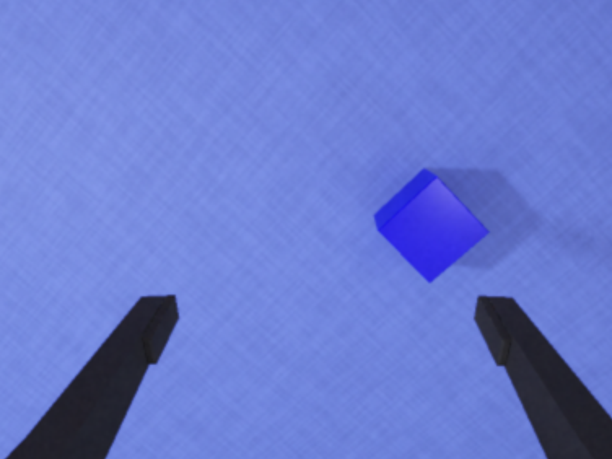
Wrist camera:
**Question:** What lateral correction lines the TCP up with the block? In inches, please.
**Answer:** My estimate is 1.9 in to the right.

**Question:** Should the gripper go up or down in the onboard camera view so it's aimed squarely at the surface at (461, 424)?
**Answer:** Looks like down.

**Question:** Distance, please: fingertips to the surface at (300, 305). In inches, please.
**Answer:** I'd put it at 6.0 in.

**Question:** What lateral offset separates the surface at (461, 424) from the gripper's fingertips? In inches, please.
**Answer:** Something like 3.4 in to the right.

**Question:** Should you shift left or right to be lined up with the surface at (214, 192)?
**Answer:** Left, as far as I can tell.

